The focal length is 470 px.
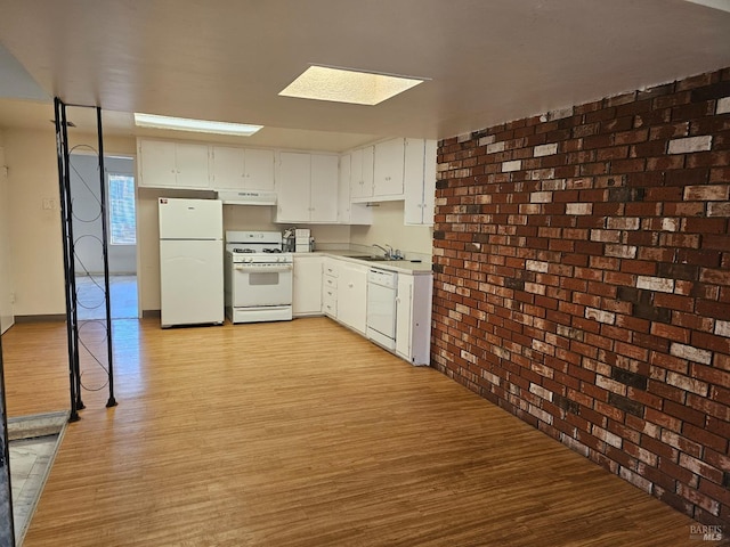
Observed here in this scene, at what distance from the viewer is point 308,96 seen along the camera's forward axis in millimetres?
2789

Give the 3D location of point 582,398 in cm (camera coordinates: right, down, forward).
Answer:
(129, 74, 281)

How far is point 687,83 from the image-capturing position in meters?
2.22

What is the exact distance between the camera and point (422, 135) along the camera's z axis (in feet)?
13.0

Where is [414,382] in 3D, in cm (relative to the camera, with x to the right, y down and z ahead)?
(42, 92, 400)

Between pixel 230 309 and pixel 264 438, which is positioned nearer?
pixel 264 438

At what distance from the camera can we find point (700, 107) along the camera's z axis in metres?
2.18

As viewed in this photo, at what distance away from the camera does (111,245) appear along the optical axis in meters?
10.2

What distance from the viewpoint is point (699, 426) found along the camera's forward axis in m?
2.19

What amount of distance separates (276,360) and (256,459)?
6.06ft

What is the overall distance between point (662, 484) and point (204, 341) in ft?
14.0

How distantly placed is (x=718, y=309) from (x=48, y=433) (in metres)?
3.97

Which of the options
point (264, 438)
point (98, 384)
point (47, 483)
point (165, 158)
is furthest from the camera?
point (165, 158)

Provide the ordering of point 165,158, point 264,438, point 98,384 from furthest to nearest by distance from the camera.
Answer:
point 165,158, point 98,384, point 264,438

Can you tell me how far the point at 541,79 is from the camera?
238 centimetres

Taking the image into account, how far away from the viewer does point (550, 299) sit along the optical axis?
9.97ft

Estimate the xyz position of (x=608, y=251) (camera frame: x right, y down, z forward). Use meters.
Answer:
(1.35, -0.12, 2.62)

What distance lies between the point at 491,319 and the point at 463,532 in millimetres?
1793

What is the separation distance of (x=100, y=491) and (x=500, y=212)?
300 cm

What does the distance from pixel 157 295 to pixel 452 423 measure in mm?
4560

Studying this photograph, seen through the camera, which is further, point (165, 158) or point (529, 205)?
point (165, 158)

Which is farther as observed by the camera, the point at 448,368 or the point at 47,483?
the point at 448,368

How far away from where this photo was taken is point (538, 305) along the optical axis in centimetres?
313
